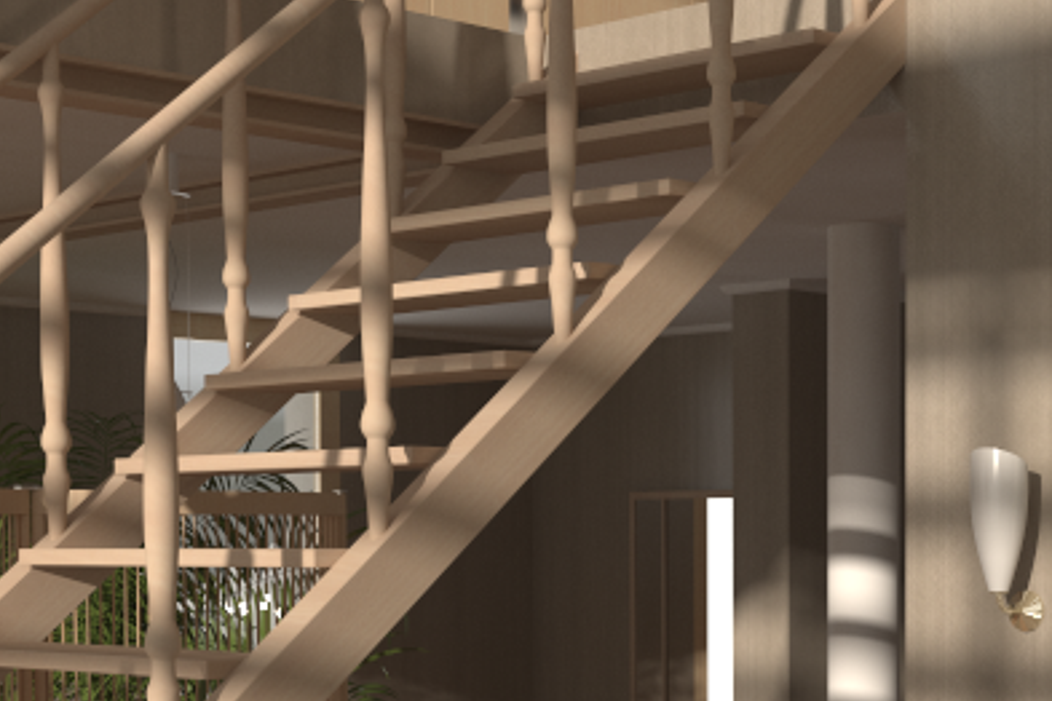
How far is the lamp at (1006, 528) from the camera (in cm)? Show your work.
Edge pixels: (1002, 448), (1014, 626)
Real span ≈ 34.3 cm
Span in pixels = √((1014 - 1002)² + (626 - 448)²) = 178 px
Focal length ≈ 2370 px
Distance from the camera = focal length × real span / span in pixels = 2370 × 34.3 / 178 = 456.7 cm
